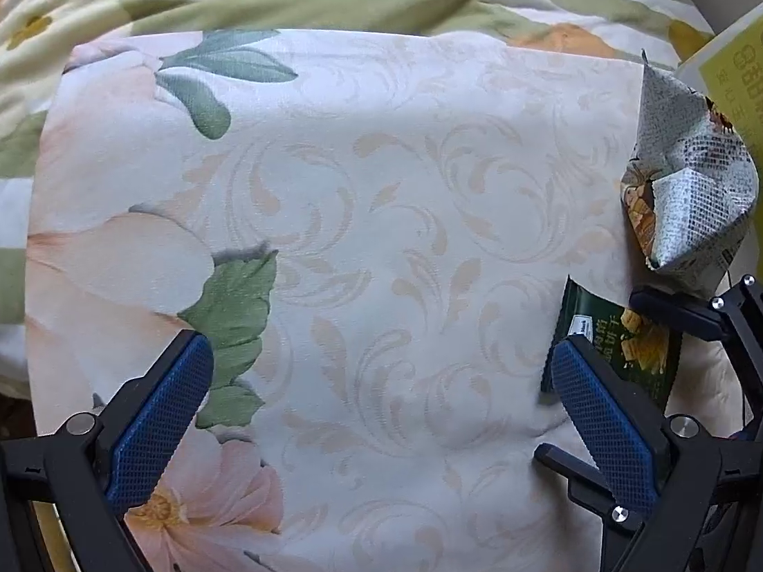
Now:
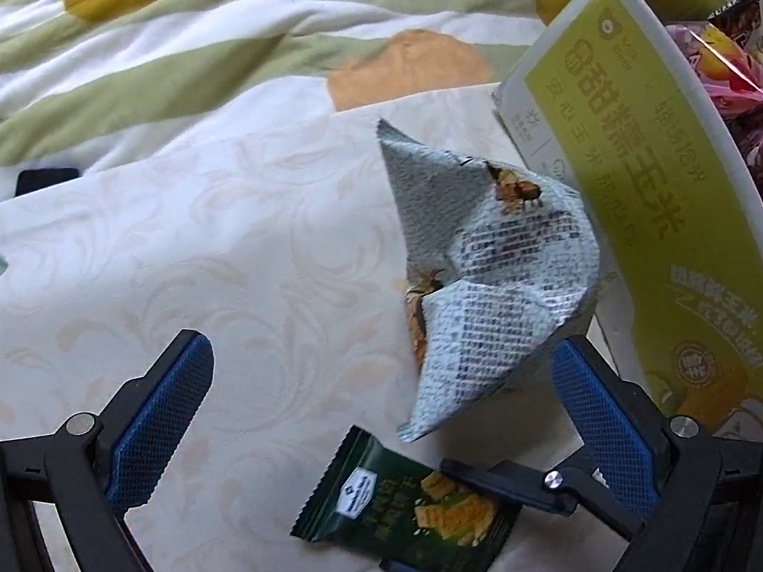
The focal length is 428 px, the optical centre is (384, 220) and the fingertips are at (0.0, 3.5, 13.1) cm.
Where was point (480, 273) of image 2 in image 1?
[697, 166]
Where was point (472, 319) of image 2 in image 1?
[695, 192]
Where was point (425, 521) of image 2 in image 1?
[629, 354]
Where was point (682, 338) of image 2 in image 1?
out of view
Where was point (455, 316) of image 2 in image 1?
[685, 188]
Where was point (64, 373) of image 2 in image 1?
[353, 176]
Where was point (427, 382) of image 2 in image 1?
[668, 228]
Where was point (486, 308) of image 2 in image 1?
[703, 187]
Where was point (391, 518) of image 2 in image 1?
[607, 354]
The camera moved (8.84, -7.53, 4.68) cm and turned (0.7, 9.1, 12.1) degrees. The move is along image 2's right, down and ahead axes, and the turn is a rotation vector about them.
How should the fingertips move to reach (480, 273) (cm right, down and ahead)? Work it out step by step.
Same point in image 1: (697, 166)
Lens distortion: too large to triangulate
Estimated depth ~ 15.5 cm
Right of the camera = (x - centre x) * depth / focal length = (480 - 384) * 15.5 / 428 = 3.5 cm
Down from the camera = (y - centre y) * depth / focal length = (273 - 220) * 15.5 / 428 = 1.9 cm
Offset = (right, down, depth) - fingertips = (3.5, 1.9, 15.5) - (0.0, 3.5, 13.1) = (3.5, -1.6, 2.4) cm
Between the fingers? no
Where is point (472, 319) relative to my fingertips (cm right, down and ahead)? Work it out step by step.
Same point in image 1: (695, 192)
Lens distortion: too large to triangulate
Estimated depth ~ 14.9 cm
Right of the camera ~ 3.2 cm
Down from the camera ~ 3.6 cm
Offset = (right, down, depth) - fingertips = (3.2, 3.6, 14.9) - (0.0, 3.5, 13.1) = (3.2, 0.1, 1.8) cm
Between the fingers? no
